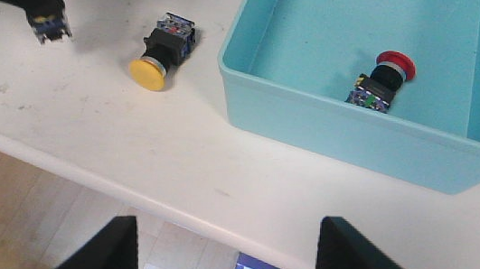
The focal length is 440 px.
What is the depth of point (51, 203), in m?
1.165
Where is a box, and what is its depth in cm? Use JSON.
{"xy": [333, 0], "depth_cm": 49.9}
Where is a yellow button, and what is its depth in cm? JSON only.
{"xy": [144, 72], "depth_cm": 42.5}
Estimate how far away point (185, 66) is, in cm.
45.8
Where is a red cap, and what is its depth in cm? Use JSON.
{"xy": [395, 57], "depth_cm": 42.2}
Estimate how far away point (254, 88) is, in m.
0.344
